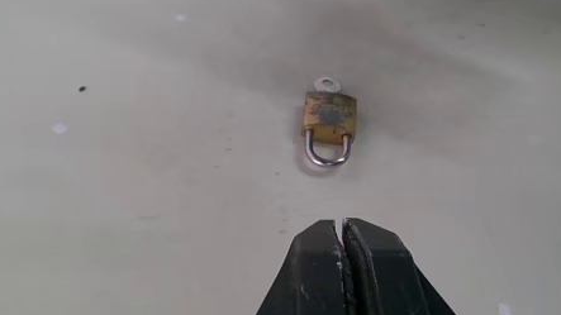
Query: Would you mind estimating how wide the brass padlock at <331, 110> is?
Result: 2.2 cm
